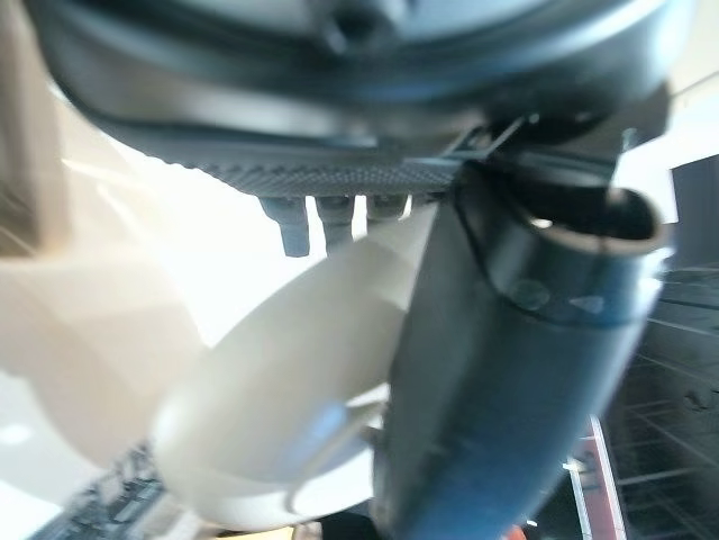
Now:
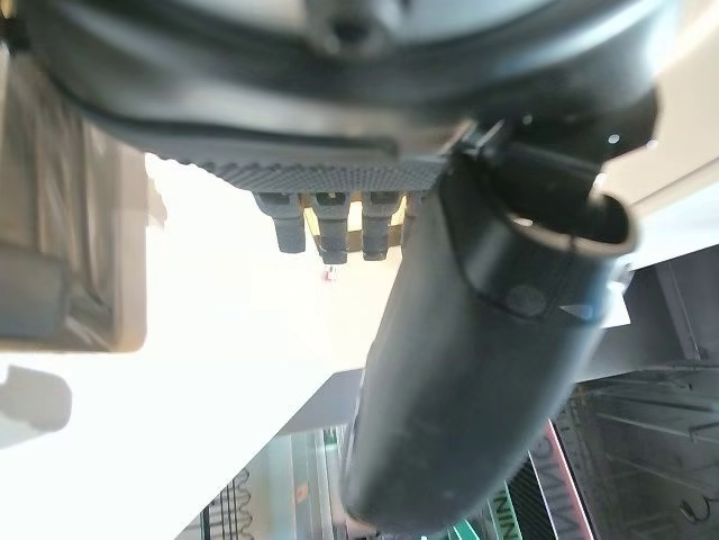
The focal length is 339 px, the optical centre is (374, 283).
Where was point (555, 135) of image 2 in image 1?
on the gripper
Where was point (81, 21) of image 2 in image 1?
on the gripper
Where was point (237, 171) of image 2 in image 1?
on the gripper
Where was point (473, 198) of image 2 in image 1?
on the gripper
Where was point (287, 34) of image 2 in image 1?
on the gripper
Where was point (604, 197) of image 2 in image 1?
on the gripper
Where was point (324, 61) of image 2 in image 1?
on the gripper
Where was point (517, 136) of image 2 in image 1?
on the gripper
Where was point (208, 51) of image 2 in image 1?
on the gripper
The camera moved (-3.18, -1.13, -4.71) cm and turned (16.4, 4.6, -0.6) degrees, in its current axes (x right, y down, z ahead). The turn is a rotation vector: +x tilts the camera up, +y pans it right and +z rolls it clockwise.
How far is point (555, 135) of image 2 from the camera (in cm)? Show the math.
Match in image 1: it moves with the camera, so can't triangulate
Depth ≈ 5.4 cm
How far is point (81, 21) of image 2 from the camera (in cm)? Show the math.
Match in image 1: it moves with the camera, so can't triangulate
Depth ≈ 4.3 cm
